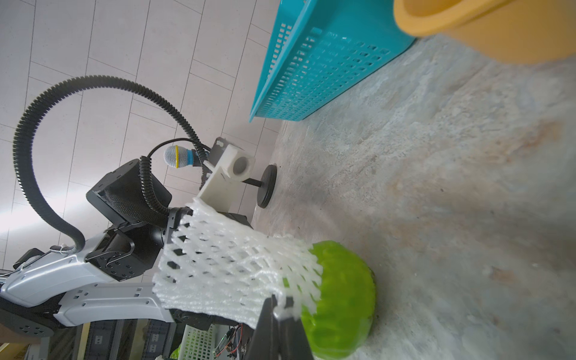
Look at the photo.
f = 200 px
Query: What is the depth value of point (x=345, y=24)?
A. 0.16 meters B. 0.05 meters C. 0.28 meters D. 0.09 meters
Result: A.
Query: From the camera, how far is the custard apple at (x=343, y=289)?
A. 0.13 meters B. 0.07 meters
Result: A.
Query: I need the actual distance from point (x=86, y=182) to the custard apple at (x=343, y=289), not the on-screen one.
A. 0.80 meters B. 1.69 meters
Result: A.
